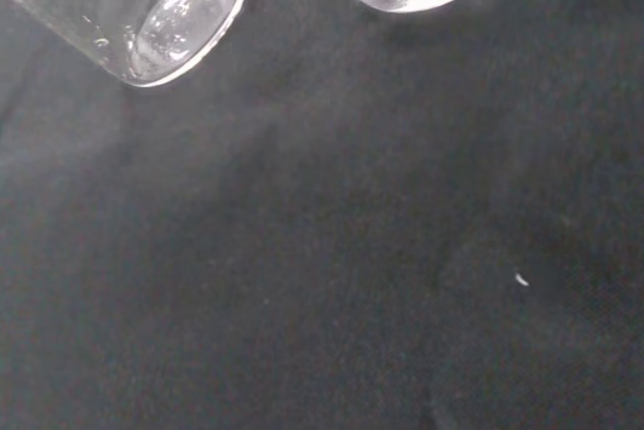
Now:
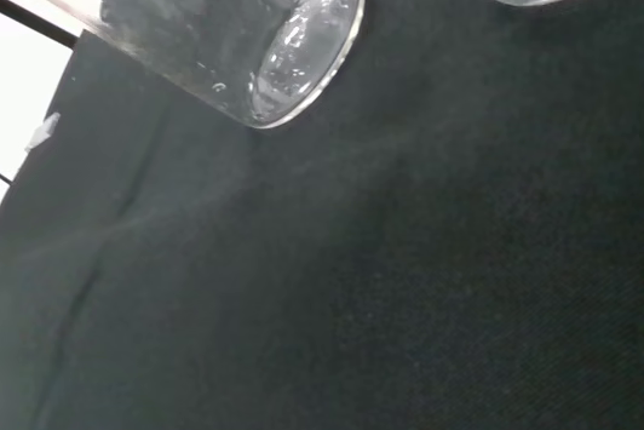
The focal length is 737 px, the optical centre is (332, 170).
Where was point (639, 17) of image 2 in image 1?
[472, 36]
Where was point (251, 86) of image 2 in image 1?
[130, 45]
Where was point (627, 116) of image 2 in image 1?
[453, 114]
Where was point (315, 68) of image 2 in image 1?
[196, 37]
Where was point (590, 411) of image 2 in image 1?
[398, 338]
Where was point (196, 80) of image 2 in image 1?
[80, 33]
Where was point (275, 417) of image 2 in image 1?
[134, 345]
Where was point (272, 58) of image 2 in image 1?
[154, 21]
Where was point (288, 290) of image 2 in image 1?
[155, 236]
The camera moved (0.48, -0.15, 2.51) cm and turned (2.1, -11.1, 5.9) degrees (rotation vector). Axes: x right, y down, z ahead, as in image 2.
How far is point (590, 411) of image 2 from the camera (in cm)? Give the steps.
In image 1: (398, 338)
Lens distortion: small
Without the rotation = (398, 338) rotated by (-2.1, 11.1, -5.9) degrees = (567, 358)
Shift in y = 358 - 411 = -53 px
Pixels from centre = 358 - 170 = 188 px
Depth = (focal length · move down - pixels from centre · move ahead) / shift = (737 · (-0.15) - 188 · 2.51) / (-53) = (-110.55 - 471.88) / (-53) = -582.43 / (-53) = 11.0 cm
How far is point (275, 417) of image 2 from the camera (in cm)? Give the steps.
In image 1: (134, 345)
Lens distortion: small
Without the rotation = (134, 345) rotated by (-2.1, 11.1, -5.9) degrees = (300, 380)
Shift in y = 380 - 417 = -37 px
Pixels from centre = 380 - 170 = 210 px
Depth = (focal length · move down - pixels from centre · move ahead) / shift = (737 · (-0.15) - 210 · 2.51) / (-37) = (-110.55 - 527.1) / (-37) = -637.65 / (-37) = 17.2 cm
